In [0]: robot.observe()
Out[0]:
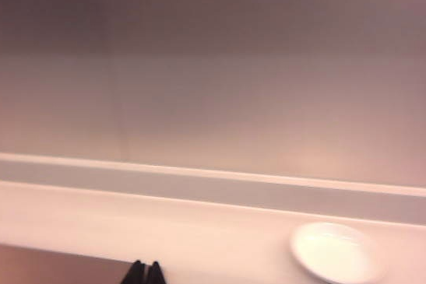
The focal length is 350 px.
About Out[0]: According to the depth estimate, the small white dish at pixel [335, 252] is 45.3 cm from the camera.
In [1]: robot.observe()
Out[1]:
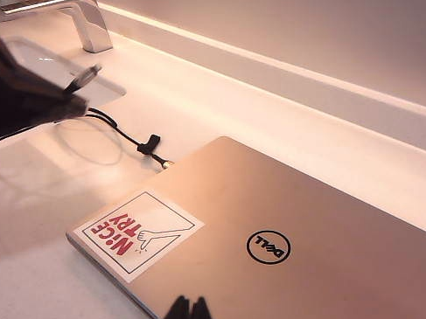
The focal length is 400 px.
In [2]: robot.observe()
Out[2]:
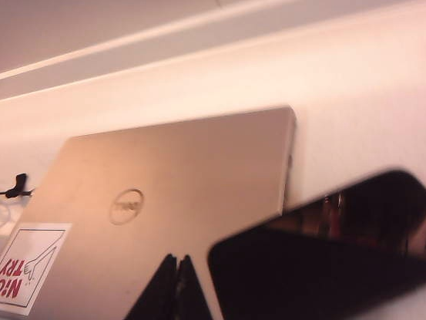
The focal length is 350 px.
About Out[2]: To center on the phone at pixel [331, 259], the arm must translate right.
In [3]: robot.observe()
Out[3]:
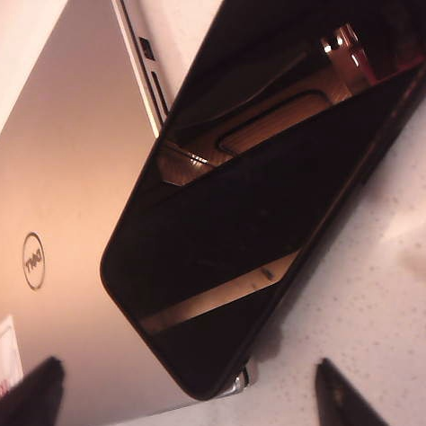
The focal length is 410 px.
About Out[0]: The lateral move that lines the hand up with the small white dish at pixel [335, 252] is 19.9 cm right.
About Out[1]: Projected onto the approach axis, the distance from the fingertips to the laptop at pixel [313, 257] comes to 19.6 cm.
